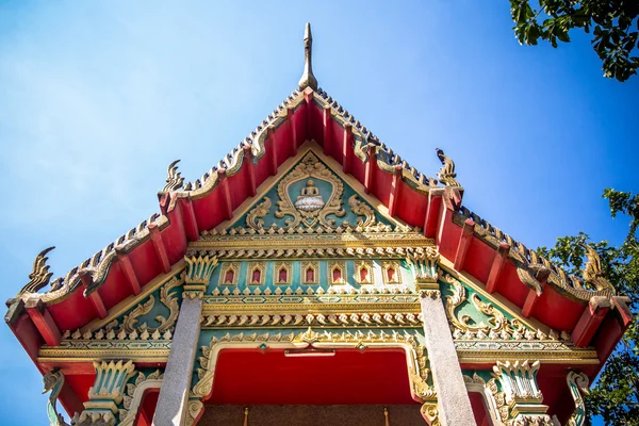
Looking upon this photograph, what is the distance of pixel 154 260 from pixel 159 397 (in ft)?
6.34

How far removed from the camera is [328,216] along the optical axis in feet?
29.2

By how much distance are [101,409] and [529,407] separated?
4.36 metres

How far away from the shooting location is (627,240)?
41.6ft

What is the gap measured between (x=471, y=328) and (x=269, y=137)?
405cm

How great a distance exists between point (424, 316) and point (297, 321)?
1495 mm

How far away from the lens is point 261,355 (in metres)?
7.23

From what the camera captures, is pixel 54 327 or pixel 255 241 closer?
pixel 54 327

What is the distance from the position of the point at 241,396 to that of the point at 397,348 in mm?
2244

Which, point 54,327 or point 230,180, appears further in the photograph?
point 230,180

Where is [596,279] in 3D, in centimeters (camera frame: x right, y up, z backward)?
(314, -75, -695)

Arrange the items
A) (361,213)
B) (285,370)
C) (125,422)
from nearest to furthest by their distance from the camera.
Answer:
(125,422), (285,370), (361,213)

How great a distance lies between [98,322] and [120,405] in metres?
1.23

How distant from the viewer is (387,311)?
291 inches

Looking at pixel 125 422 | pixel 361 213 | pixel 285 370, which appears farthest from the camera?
pixel 361 213

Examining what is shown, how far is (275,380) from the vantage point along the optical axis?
766 centimetres

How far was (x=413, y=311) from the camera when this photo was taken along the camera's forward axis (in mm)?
7414

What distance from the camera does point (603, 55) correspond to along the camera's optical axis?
249 inches

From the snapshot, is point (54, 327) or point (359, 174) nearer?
point (54, 327)

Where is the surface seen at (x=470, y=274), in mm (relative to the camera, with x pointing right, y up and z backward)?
(1926, -783, -7863)

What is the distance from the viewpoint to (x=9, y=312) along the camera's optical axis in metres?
6.42

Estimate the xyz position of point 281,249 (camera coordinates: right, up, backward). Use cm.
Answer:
(-50, -49, -822)

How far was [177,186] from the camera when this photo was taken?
26.5 feet
